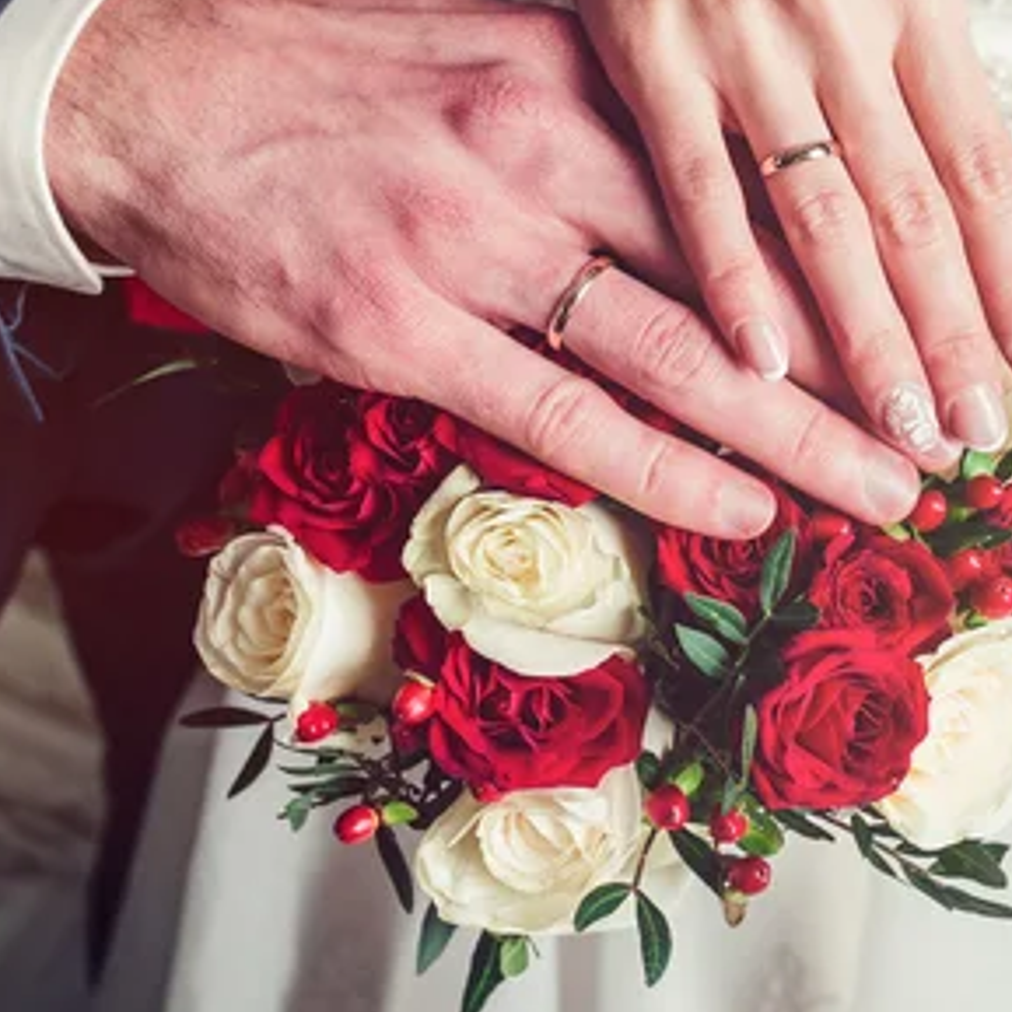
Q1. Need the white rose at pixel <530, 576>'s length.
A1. 50 mm

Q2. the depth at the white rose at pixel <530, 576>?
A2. 418 mm

